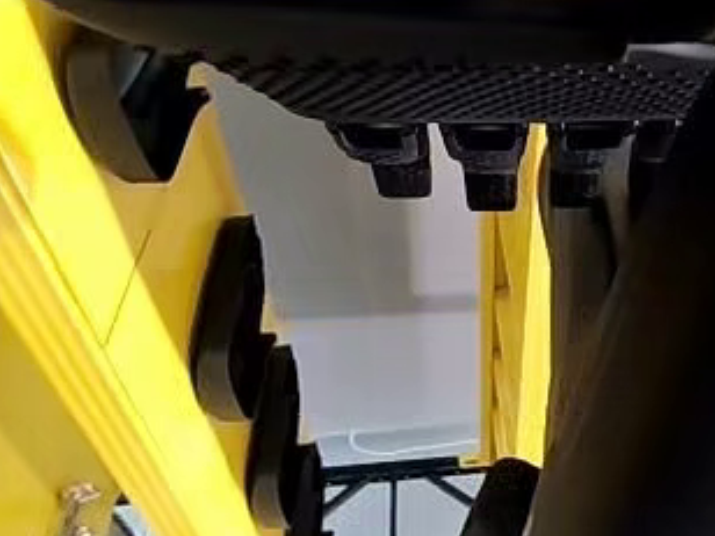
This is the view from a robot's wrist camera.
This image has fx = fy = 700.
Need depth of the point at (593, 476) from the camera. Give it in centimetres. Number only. 6.9
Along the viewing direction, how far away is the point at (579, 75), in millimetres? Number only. 74
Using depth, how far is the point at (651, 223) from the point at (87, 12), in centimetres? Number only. 5.5
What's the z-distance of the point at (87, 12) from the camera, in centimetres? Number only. 7.0
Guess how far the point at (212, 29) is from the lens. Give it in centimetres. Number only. 6.6
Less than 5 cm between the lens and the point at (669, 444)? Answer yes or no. no
